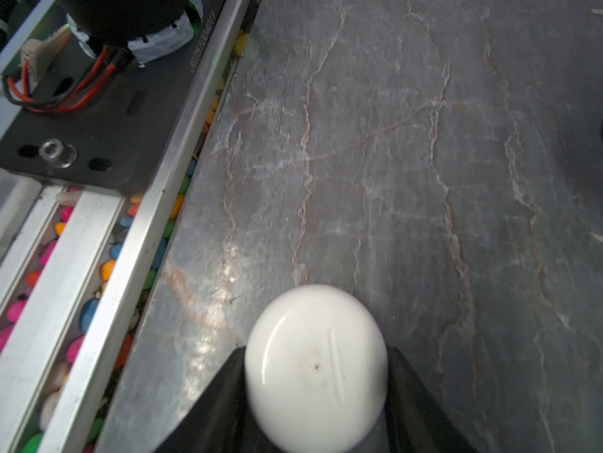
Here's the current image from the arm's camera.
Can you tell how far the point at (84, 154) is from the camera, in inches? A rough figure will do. 5 inches from the camera.
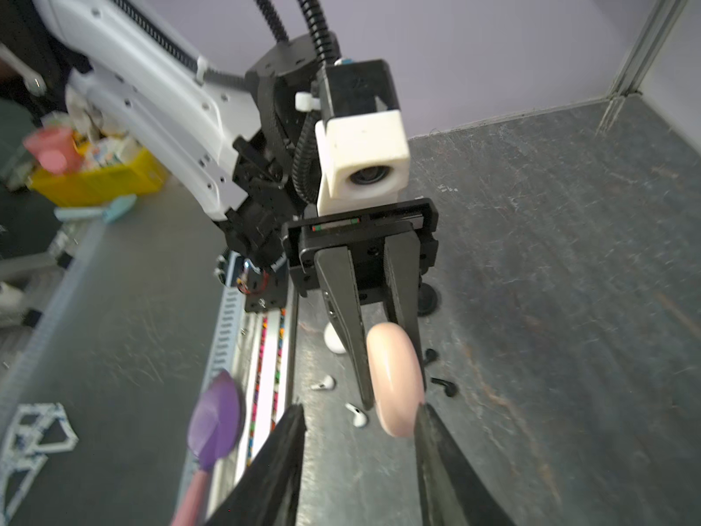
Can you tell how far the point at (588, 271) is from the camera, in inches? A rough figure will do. 17 inches from the camera.
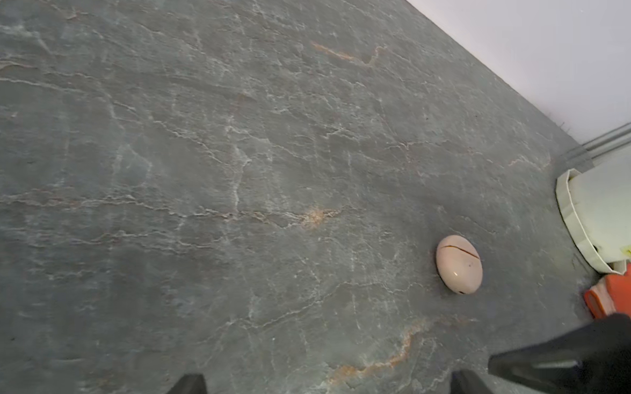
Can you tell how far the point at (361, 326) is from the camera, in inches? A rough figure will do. 10 inches from the camera.
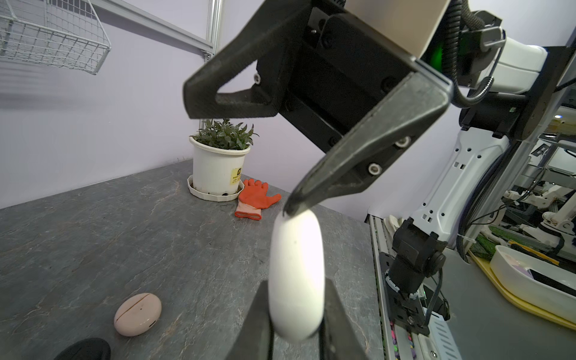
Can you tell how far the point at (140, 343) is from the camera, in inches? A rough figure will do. 10 inches from the camera.
